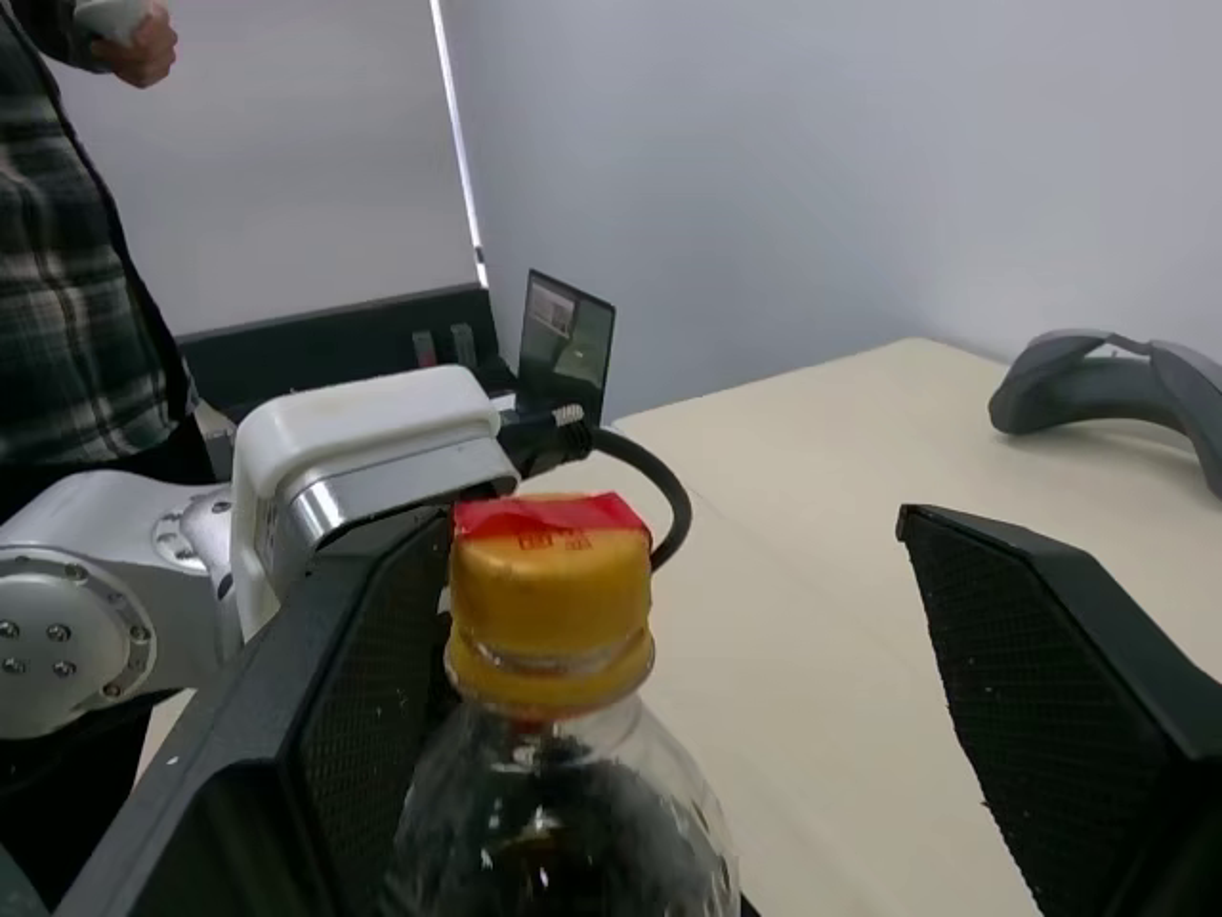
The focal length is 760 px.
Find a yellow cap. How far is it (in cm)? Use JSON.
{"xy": [548, 572], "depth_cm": 9.5}
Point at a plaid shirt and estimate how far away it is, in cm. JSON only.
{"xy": [96, 386], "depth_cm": 72.2}
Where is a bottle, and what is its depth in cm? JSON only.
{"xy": [554, 803], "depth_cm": 10.9}
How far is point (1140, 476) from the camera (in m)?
0.499
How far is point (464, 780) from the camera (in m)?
0.112
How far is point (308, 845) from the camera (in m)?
0.061
